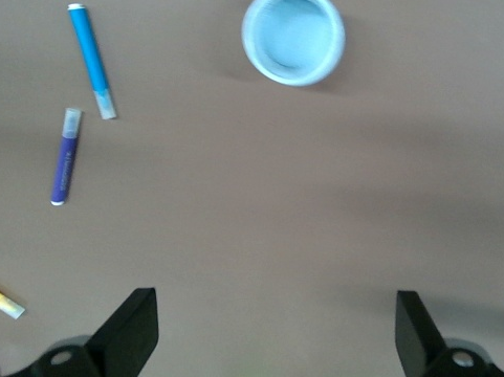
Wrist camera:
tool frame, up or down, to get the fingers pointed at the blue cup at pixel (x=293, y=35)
up

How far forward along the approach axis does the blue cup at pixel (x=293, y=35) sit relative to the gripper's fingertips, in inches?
about 12.5 in

